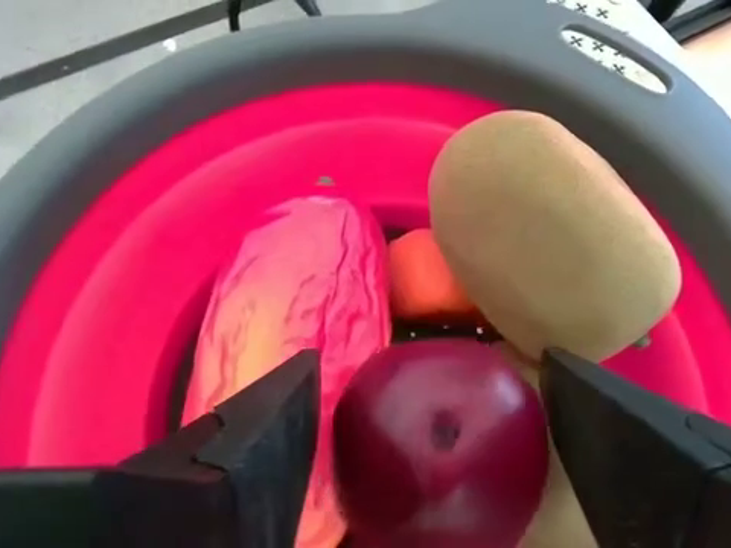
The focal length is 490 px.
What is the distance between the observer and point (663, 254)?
109 millimetres

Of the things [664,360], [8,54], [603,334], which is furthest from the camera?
[8,54]

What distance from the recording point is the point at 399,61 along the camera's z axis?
13.9cm

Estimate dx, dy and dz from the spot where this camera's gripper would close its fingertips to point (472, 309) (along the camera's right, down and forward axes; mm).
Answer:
(19, -9, 40)

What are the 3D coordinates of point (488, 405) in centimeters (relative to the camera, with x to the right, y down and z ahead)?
(2.3, 2.5, 9.3)

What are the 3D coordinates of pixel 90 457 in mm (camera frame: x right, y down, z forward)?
(-69, 46, 125)

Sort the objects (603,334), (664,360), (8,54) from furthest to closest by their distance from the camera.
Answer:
(8,54), (664,360), (603,334)

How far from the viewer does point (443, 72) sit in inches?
5.51

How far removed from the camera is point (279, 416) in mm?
76

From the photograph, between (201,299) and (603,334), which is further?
(201,299)

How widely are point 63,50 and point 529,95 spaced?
1758 millimetres

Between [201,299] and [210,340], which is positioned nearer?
[210,340]

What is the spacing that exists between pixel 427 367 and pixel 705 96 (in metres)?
0.113

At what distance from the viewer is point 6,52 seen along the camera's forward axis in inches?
58.20

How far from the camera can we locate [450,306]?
0.494ft

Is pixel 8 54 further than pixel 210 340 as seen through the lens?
Yes

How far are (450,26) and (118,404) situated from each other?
0.137m

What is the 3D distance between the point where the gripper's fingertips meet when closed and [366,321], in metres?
0.025

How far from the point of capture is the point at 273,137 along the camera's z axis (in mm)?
148

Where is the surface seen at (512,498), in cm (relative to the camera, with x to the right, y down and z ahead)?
(2.7, 4.2, 9.0)

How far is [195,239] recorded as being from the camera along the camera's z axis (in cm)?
14.7

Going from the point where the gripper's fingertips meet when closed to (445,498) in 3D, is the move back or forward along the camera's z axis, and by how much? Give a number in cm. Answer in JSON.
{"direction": "back", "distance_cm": 2.2}

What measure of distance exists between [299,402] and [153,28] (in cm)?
176.0

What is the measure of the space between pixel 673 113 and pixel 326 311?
10.6 centimetres

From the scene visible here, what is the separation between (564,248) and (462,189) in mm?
29

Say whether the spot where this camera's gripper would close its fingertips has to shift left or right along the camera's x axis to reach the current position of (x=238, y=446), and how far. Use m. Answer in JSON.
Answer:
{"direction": "left", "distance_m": 0.031}

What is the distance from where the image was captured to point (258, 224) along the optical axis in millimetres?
137
